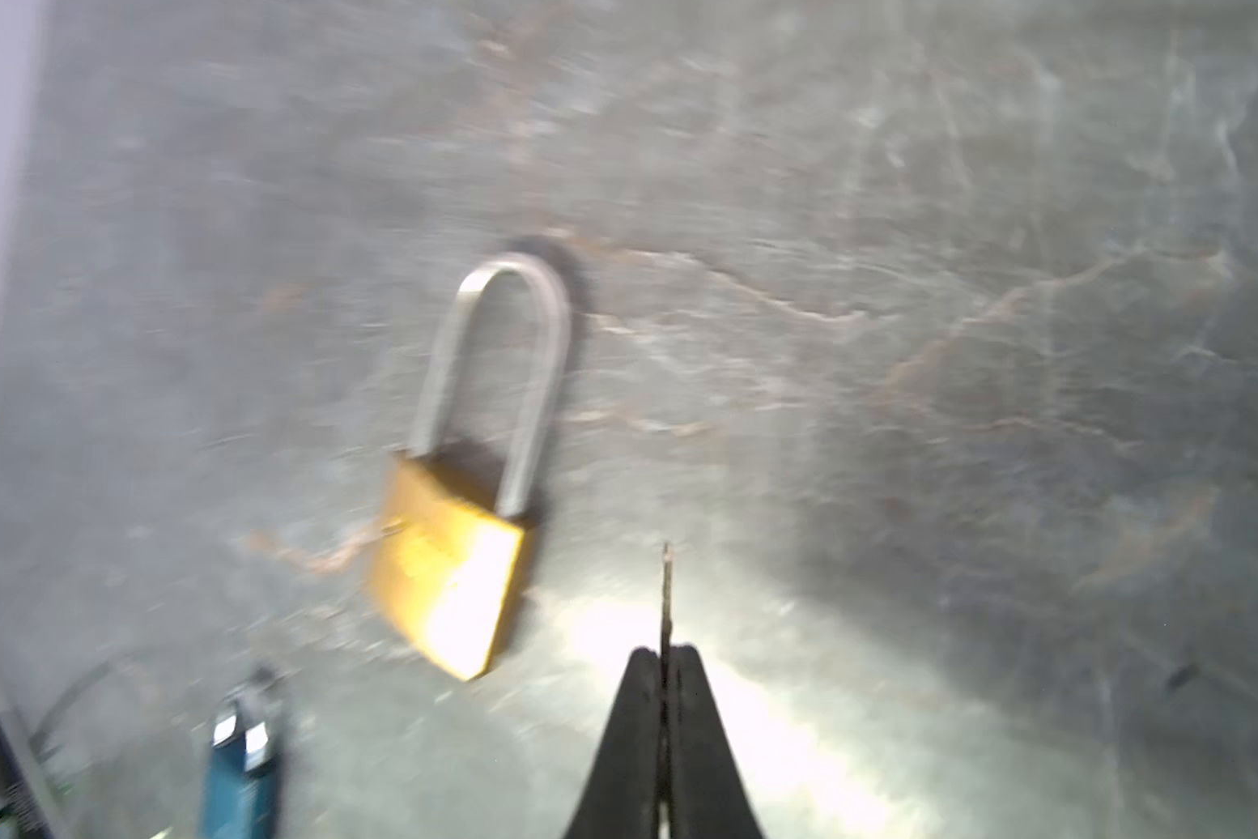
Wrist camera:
Comparing the brass padlock at pixel (438,583) with the small blue padlock at pixel (244,748), the nearer to the camera is the brass padlock.
The overall length of the brass padlock at pixel (438,583) works out to 11.7 cm.
